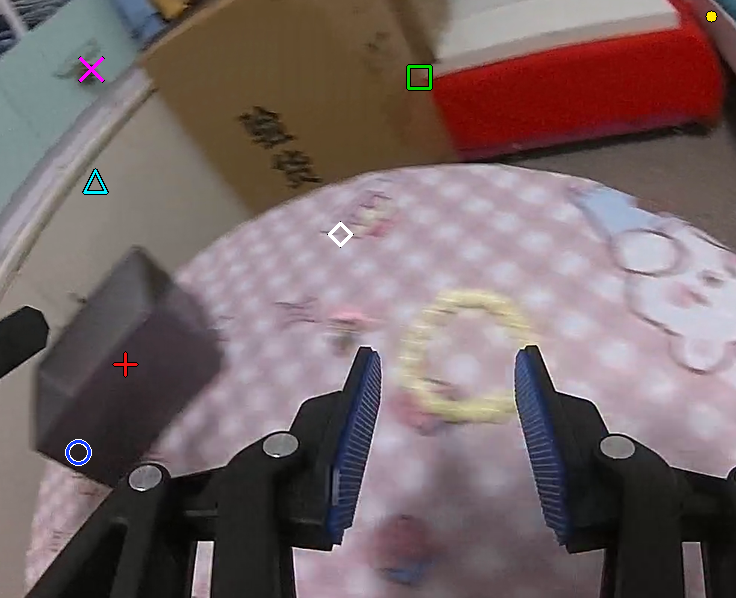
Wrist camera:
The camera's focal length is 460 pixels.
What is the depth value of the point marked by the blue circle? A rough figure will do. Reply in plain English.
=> The distance from the camera to the point marked by the blue circle comes out to 25 centimeters.
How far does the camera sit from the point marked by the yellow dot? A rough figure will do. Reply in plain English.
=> Looking through the camera, the point marked by the yellow dot is about 75 centimeters away.
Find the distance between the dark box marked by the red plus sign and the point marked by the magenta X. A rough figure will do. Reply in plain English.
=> In the real scene, the dark box marked by the red plus sign and the point marked by the magenta X are separated by 91 centimeters, point to point.
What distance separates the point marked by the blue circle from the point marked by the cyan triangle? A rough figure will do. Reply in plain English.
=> The distance of the point marked by the blue circle from the point marked by the cyan triangle is about 72 centimeters.
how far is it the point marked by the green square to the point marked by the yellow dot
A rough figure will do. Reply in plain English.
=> A string stretched from the point marked by the green square to the point marked by the yellow dot would measure 79 centimeters.
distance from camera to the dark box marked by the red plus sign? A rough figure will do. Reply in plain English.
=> From the viewpoint of this photo, the dark box marked by the red plus sign is 25 centimeters away.
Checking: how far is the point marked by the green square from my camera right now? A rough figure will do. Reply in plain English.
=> From the viewpoint of this photo, the point marked by the green square is 102 centimeters away.
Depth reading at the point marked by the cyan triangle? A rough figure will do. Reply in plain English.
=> Along the camera's viewing axis, the point marked by the cyan triangle is 79 centimeters out.
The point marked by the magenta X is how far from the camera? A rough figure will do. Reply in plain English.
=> The point marked by the magenta X has a depth from the camera of 80 centimeters.
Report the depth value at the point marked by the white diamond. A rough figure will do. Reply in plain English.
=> The camera depth at the point marked by the white diamond is 31 centimeters.
